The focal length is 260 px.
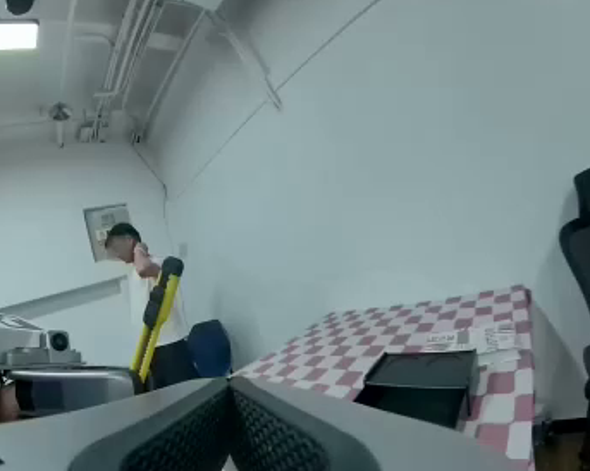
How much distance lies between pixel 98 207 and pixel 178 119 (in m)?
1.20

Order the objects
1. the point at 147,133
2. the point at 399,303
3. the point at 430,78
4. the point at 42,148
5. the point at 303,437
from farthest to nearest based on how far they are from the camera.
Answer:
1. the point at 147,133
2. the point at 42,148
3. the point at 399,303
4. the point at 430,78
5. the point at 303,437

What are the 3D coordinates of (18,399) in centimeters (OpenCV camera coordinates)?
(-18.9, 11.9, 9.7)

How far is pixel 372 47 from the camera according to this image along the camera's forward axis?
1.13 metres

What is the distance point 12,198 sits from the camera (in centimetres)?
152.1

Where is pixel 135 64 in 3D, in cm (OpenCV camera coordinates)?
(-126.2, -148.8, 170.4)

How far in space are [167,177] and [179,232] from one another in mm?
630

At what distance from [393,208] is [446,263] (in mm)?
345

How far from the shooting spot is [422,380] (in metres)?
0.53

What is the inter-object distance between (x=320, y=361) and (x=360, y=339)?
207mm

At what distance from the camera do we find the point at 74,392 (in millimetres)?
107

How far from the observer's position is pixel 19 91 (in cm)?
129.4

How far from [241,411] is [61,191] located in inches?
114.06

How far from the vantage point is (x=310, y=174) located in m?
1.50

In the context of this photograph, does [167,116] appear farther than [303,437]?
Yes

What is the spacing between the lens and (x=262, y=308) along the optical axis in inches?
77.28

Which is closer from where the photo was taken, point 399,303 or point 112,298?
point 399,303

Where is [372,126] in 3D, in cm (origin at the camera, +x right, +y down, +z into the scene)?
(38.3, -52.0, 123.0)

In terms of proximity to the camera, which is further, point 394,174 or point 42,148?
point 42,148

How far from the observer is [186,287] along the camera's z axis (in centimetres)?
270.7

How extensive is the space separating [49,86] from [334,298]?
288.6cm

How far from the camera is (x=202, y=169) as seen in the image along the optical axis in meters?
2.15

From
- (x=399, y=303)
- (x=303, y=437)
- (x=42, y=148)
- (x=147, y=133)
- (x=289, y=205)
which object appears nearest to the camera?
(x=303, y=437)
